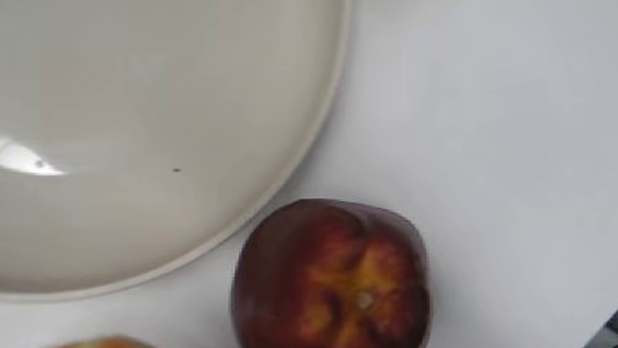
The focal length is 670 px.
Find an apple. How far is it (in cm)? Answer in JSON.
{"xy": [330, 286], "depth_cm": 19.0}
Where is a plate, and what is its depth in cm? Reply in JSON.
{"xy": [79, 125], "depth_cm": 24.8}
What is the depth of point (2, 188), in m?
0.24
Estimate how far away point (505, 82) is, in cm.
27.9
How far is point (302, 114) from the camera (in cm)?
25.2
